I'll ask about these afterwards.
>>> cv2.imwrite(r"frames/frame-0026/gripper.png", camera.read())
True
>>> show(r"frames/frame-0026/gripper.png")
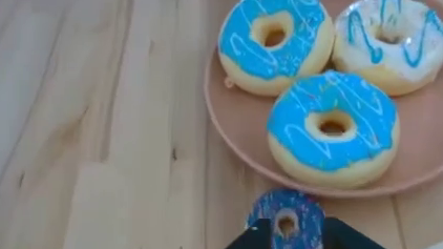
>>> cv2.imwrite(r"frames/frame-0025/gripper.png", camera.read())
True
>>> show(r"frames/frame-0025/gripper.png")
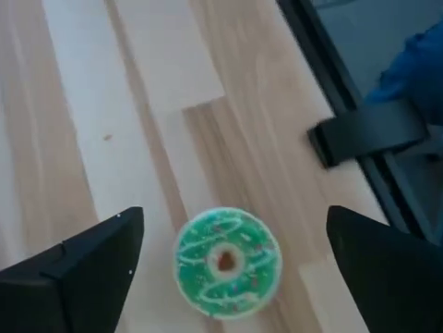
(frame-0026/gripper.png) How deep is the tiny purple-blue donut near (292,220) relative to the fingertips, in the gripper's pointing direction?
8.5 cm
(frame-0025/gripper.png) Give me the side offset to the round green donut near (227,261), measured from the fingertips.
left 0.3 cm
